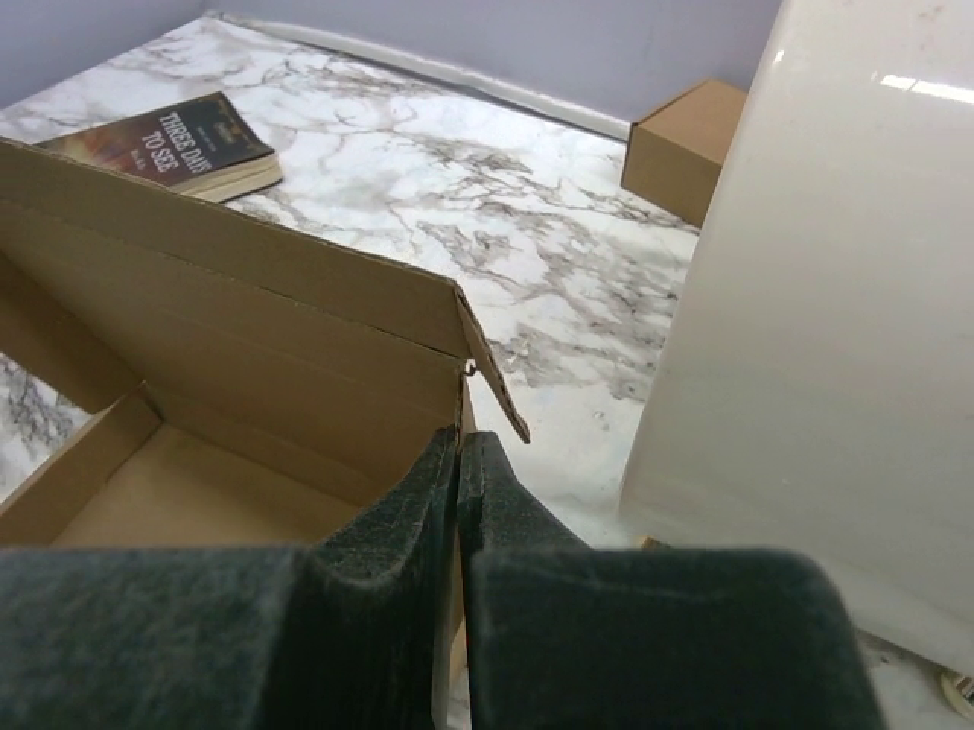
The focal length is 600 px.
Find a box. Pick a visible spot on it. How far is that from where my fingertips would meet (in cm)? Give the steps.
Where the fingertips would meet: pixel (462, 441), depth ~ 14.9 cm
Box: pixel (681, 143), depth ~ 38.6 cm
Ahead = object depth - fingertip depth = 38.6 - 14.9 = 23.7 cm
Right of the fingertips ~ 13.0 cm
Down from the fingertips ~ -16.3 cm
Total distance = sqrt(ahead**2 + right**2 + down**2) = sqrt(23.7**2 + 13.0**2 + (-16.3)**2) = 31.6 cm
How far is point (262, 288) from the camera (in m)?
0.164
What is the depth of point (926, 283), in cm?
9.7
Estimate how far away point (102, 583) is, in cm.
3.3
